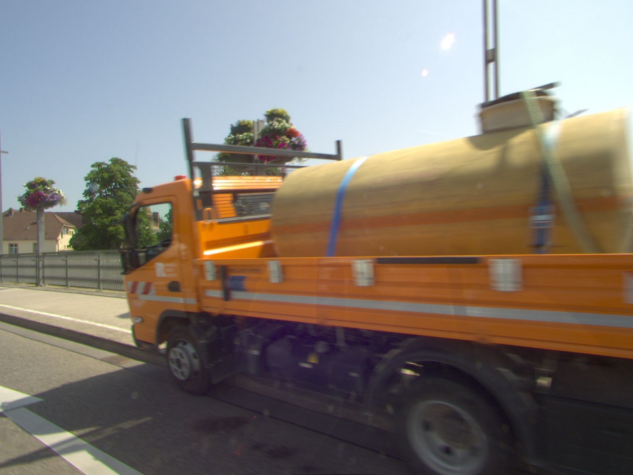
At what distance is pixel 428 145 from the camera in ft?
9.86

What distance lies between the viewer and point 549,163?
215 cm

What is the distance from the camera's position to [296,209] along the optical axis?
3.19 metres

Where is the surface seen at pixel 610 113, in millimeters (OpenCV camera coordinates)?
(1778, -724, 2287)

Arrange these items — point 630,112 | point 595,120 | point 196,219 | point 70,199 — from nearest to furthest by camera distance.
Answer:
point 630,112, point 595,120, point 196,219, point 70,199

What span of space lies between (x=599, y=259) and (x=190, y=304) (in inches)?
129

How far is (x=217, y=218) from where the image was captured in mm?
3686

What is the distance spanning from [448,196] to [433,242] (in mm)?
303

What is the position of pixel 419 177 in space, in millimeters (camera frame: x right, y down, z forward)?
(703, -396, 2639)

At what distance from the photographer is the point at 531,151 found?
2.29 meters

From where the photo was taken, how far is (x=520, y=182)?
2.21 meters

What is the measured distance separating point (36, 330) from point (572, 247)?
887 cm

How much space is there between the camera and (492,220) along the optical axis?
7.49ft

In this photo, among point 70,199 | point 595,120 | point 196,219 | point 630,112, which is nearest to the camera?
point 630,112

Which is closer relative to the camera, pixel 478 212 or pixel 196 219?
pixel 478 212

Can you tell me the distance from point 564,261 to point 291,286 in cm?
164

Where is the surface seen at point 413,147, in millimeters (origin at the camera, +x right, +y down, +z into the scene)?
(765, -686, 3053)

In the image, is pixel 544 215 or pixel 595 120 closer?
pixel 544 215

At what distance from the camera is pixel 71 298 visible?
36.2 feet

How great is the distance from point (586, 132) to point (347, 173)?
1606mm

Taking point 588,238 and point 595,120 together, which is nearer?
point 588,238

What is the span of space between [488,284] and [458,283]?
0.15m

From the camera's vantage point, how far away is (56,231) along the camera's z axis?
73.0 meters
